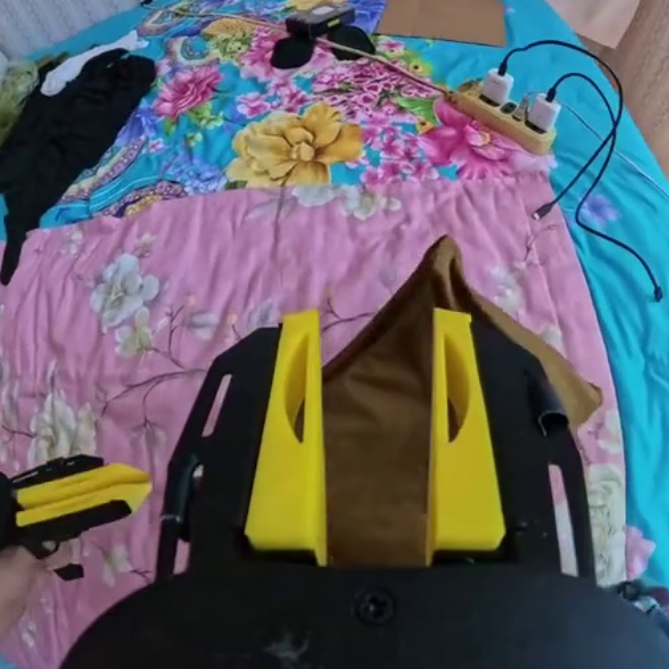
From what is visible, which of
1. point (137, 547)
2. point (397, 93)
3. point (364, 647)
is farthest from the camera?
point (397, 93)

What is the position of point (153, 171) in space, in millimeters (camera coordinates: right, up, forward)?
(-354, 303, 628)

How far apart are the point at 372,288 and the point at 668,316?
432 millimetres

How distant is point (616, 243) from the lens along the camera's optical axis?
0.439m

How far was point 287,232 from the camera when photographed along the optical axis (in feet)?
1.718

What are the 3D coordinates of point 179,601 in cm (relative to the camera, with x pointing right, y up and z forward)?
(-2.5, -4.2, 4.8)

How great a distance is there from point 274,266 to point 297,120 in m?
0.310

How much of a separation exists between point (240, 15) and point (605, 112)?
3.202ft

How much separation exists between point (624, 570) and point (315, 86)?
926 millimetres

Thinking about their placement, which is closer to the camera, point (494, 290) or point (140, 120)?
point (494, 290)

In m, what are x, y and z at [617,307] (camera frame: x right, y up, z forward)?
(0.383, 0.033, 0.410)

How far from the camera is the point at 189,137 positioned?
64.0 cm

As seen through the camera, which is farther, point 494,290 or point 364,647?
point 494,290

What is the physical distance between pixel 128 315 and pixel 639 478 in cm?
72.7

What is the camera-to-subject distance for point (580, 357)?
39.5 centimetres

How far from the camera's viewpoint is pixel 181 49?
77.5cm

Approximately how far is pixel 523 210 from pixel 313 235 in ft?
1.026

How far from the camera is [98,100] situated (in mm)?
686

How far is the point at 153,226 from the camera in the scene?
0.564 meters

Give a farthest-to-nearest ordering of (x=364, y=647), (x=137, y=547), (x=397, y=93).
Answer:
(x=397, y=93) > (x=137, y=547) > (x=364, y=647)

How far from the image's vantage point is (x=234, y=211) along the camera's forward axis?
1.813 feet

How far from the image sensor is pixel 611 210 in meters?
0.459

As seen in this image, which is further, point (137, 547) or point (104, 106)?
point (104, 106)
